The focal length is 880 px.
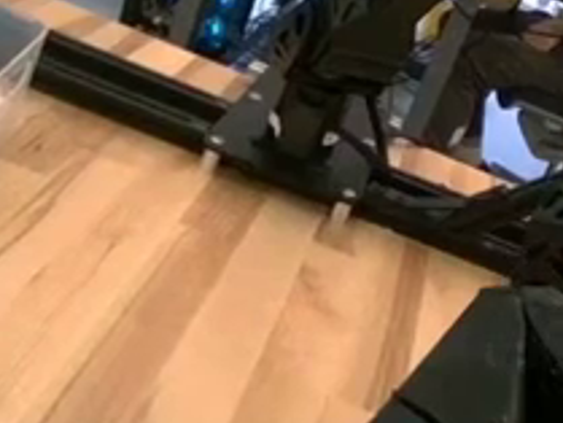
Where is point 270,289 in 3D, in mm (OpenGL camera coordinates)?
(-4, -50, -573)

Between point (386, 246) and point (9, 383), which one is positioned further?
point (386, 246)

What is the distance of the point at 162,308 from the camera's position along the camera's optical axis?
0.528 meters

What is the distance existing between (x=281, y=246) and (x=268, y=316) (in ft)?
0.281

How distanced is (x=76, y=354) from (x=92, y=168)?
193 millimetres

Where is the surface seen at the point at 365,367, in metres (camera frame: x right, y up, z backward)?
(0.052, -0.094, -0.531)

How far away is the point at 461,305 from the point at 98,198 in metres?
0.260

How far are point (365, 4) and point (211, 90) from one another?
245 mm

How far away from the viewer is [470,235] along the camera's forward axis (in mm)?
682

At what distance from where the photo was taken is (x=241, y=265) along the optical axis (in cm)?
58.8

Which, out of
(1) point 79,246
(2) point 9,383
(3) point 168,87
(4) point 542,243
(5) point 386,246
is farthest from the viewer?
(3) point 168,87

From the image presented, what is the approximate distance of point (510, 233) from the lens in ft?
2.312

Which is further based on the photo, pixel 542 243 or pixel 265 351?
pixel 265 351

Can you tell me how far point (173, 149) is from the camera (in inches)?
27.38

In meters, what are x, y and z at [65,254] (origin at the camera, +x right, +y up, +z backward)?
(-0.122, -0.025, -0.545)

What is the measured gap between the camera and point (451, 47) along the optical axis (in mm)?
1995

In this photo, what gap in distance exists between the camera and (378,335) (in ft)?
1.846

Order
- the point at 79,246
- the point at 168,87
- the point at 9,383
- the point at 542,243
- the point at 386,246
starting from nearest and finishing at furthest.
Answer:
the point at 542,243 < the point at 9,383 < the point at 79,246 < the point at 386,246 < the point at 168,87

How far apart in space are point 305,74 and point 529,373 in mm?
589

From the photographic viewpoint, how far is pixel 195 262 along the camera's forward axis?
0.573 meters

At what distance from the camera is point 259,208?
25.89 inches

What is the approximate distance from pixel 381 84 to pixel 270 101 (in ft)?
0.401
